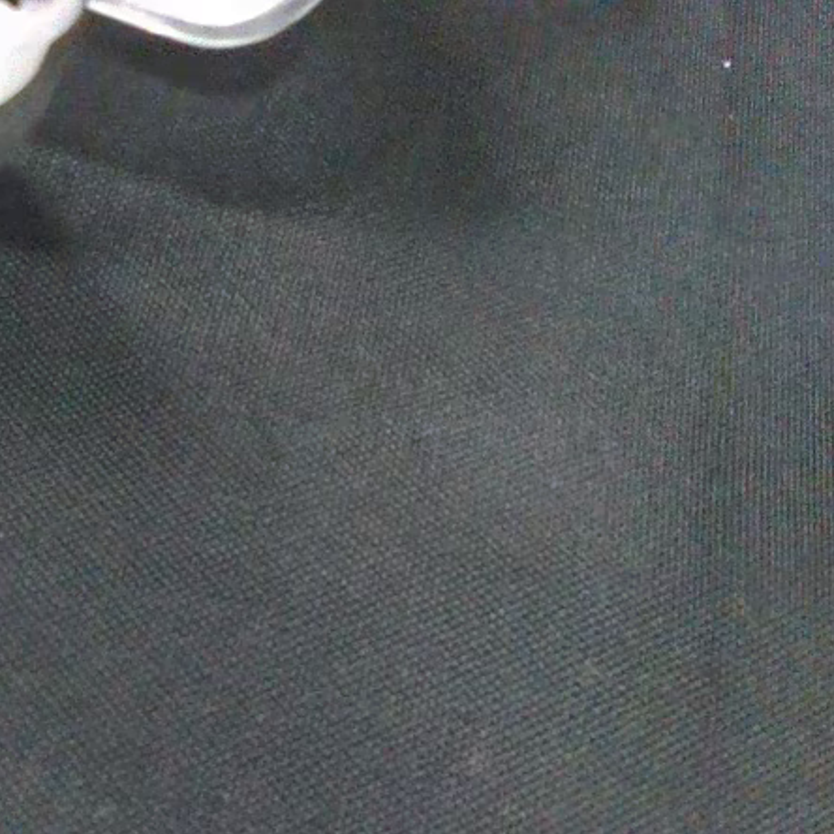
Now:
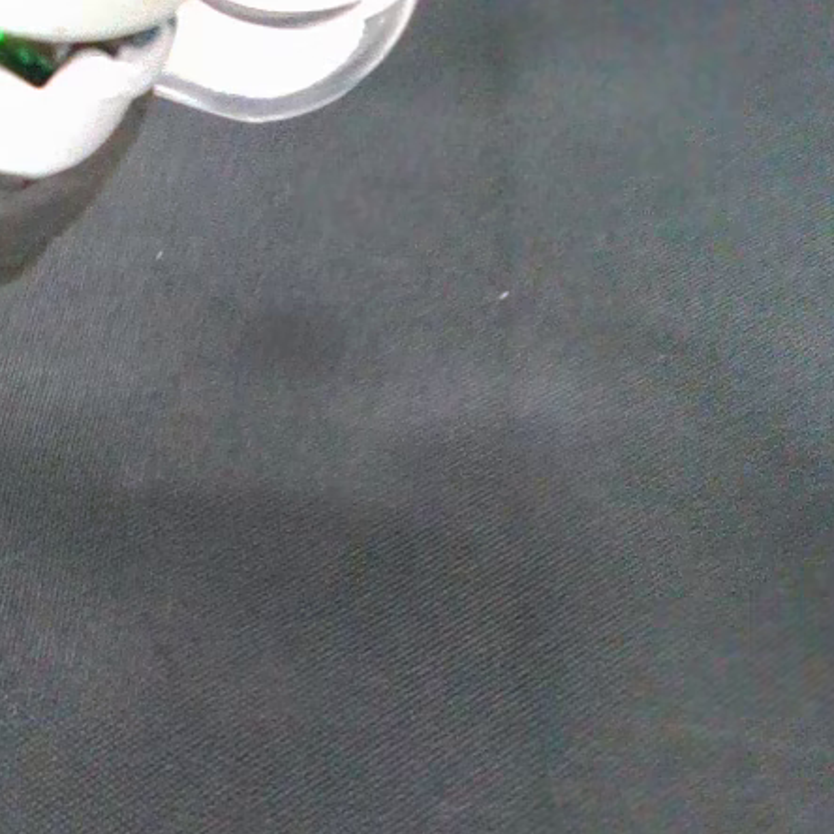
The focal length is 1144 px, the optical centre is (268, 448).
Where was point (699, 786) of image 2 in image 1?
out of view
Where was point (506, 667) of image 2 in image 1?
[698, 522]
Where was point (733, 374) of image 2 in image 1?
out of view
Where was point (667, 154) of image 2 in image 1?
out of view
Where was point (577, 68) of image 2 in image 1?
out of view
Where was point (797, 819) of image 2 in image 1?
out of view
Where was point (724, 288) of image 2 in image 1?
out of view
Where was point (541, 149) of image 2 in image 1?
out of view
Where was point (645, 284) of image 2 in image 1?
out of view
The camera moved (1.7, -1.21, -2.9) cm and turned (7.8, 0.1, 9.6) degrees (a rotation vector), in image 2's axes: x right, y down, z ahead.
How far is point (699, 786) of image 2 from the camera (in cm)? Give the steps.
In image 1: out of view, so can't triangulate
Estimated depth ~ 14.6 cm
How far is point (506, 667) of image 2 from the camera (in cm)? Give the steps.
In image 1: (698, 522)
Lens distortion: small
Corrected for the turn = (698, 522) rotated by (-7.8, -0.1, -9.6) degrees = (721, 606)
Shift in x = 721 - 506 = 215 px
Pixels from centre = 721 - 268 = 453 px
Depth = (focal length * move right - pixels from centre * move ahead) / shift = (1144 * 1.7 - 453 * (-2.9)) / 215 = (1944.8 - (-1313.7)) / 215 = 3258.5 / 215 = 15.2 cm
